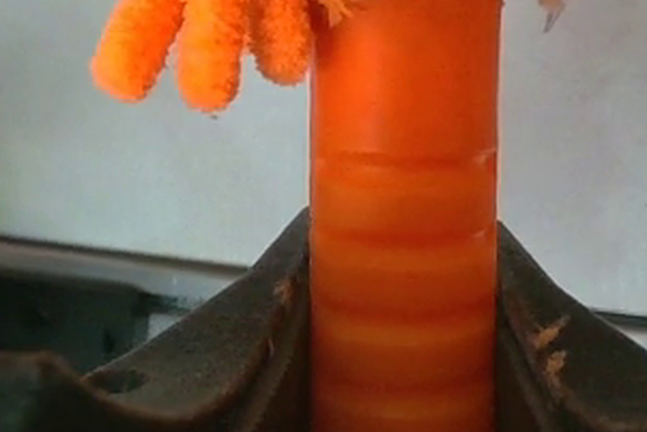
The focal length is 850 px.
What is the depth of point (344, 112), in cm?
10.3
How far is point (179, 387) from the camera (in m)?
0.073
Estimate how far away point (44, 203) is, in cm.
34.9
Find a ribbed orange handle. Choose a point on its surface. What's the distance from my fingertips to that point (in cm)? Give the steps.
Where the fingertips would meet: pixel (407, 233), depth ≈ 14.9 cm
Ribbed orange handle: pixel (407, 72), depth ≈ 10.0 cm
Forward = object depth − fingertip depth = 10.0 − 14.9 = -4.9 cm
Right of the fingertips ≈ 0.0 cm
Down from the fingertips ≈ -2.5 cm
Straight-line distance = √(forward² + right² + down²) = √((-4.9)² + 0.0² + (-2.5)²) = 5.5 cm
